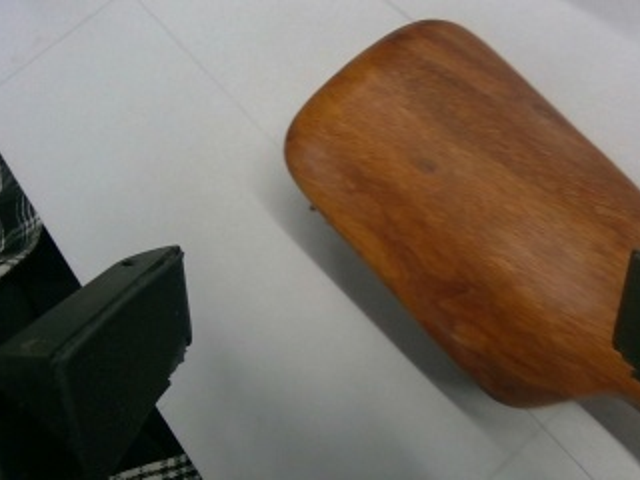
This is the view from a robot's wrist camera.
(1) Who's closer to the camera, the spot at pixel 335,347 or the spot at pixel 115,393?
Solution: spot at pixel 115,393
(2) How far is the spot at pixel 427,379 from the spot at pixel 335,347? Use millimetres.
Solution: 38
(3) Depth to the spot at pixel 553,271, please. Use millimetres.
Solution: 124
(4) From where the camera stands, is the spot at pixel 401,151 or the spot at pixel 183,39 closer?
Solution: spot at pixel 401,151
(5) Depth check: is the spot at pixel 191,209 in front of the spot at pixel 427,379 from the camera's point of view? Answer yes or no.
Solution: no
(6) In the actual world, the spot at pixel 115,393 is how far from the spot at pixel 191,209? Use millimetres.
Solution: 144
